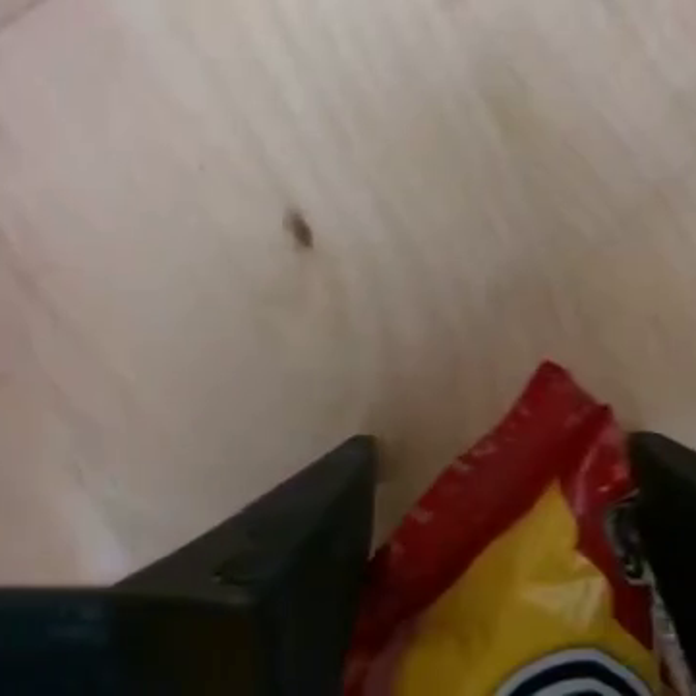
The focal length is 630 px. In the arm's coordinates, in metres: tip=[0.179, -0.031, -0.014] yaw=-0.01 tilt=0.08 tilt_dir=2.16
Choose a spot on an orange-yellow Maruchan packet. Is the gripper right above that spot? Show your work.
Orange-yellow Maruchan packet: at (511, 611)
Spot straight below the gripper: (499, 457)
Offset right in the image ≈ 0.000 m
Offset up in the image ≈ -0.006 m
Image right, in the arm's axes = (cos(yaw), sin(yaw)) = (cos(-0.01), sin(-0.01)) = (1.000, -0.010)
Image up, in the arm's axes = (-sin(yaw), cos(yaw)) = (0.010, 1.000)
Move = offset right × image right + offset up × image up = 0.000 × (1.000, -0.010) + (-0.006) × (0.010, 1.000) = (0.000, -0.006) m
New position = tip + move = (0.179, -0.031) + (0.000, -0.006) = (0.179, -0.037) m
Distance to move = √(0.000² + (-0.006)²) = 0.006 m
Lined up (within 0.02 m)? 0.006 < 0.02, so yes
